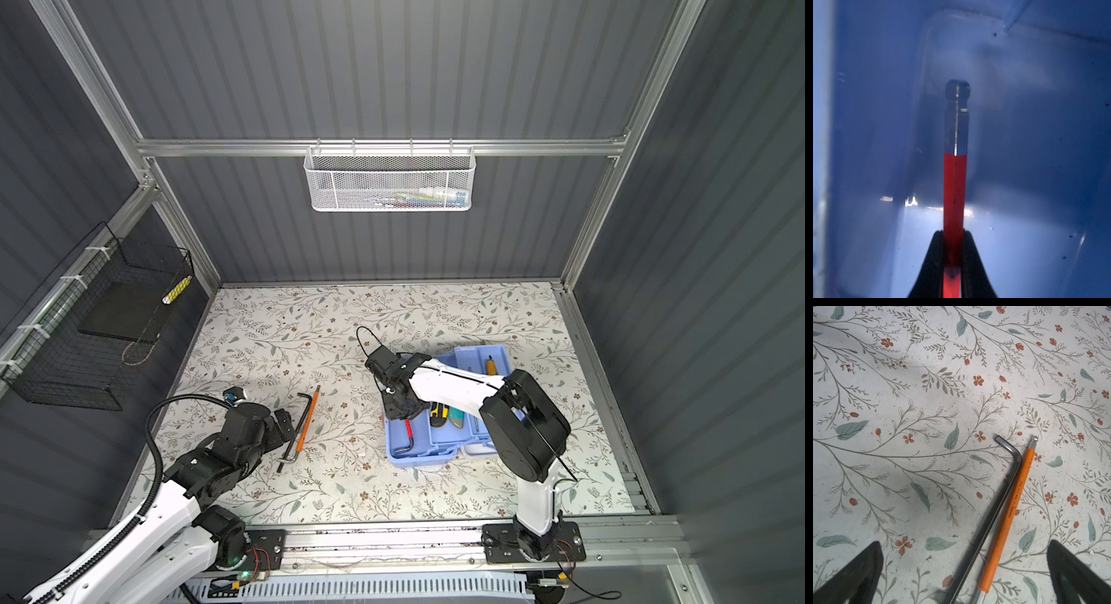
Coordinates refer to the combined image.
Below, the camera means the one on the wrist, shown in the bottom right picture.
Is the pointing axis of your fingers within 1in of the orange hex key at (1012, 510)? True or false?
false
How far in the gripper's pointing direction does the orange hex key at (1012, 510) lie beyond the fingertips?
8.1cm
